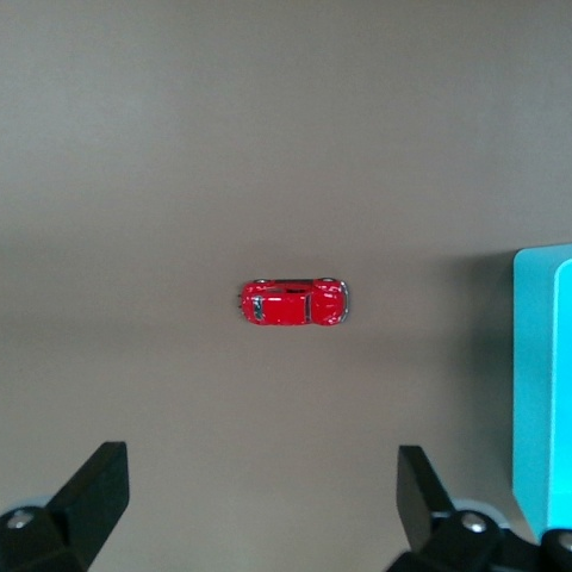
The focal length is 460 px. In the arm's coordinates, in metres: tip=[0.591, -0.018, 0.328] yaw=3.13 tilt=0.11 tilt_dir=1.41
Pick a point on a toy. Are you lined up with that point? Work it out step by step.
Toy: pixel (272, 303)
Spot straight below the gripper: (288, 275)
Gap right in the picture ≈ -0.016 m
Gap up in the picture ≈ -0.023 m
Picture right, in the arm's axes = (cos(yaw), sin(yaw)) = (cos(3.13), sin(3.13)) = (-1.000, 0.012)
Picture up, in the arm's axes = (-sin(yaw), cos(yaw)) = (-0.012, -1.000)
Move = gap right × picture right + gap up × picture up = -0.016 × (-1.000, 0.012) + (-0.023) × (-0.012, -1.000) = (0.016, 0.023) m
New position = tip + move = (0.591, -0.018) + (0.016, 0.023) = (0.607, 0.005) m
Length of the move = √(0.016² + 0.023²) = 0.028 m
Lined up (within 0.02 m)? 0.028 ≥ 0.02, so no
